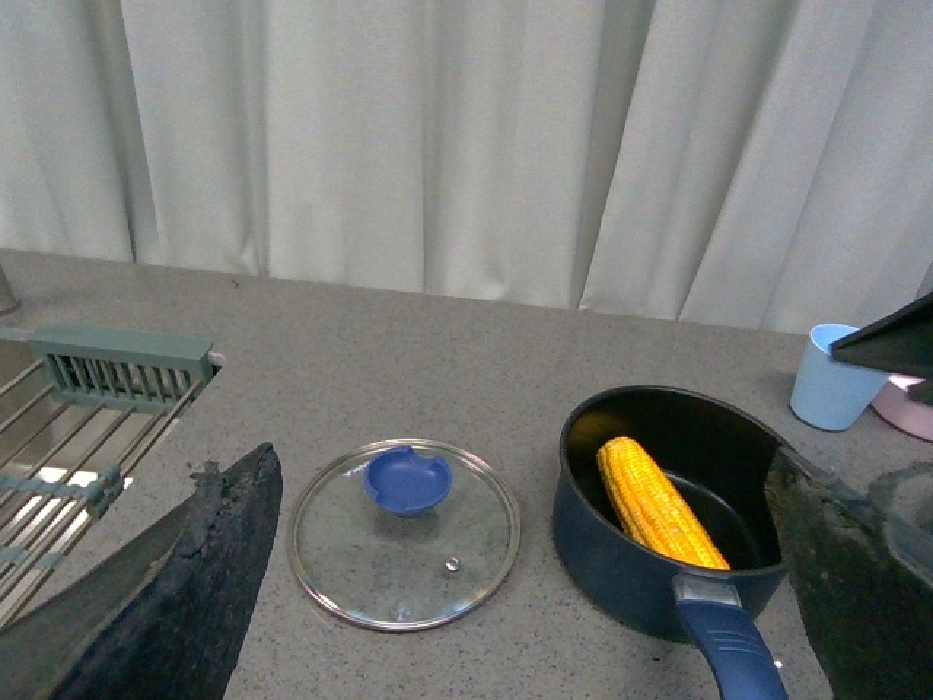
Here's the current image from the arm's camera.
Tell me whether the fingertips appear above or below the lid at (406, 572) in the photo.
above
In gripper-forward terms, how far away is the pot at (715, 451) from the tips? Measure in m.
around 0.277 m
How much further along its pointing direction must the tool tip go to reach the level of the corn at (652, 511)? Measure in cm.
around 20.2 cm
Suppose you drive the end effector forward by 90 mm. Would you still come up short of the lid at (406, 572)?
yes
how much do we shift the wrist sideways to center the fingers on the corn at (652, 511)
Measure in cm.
right: 11.3 cm
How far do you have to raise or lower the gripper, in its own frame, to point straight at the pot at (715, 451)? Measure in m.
down: 0.221 m
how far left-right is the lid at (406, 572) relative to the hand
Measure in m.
left: 0.051 m
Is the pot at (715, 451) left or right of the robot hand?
right
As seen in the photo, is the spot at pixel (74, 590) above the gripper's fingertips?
no
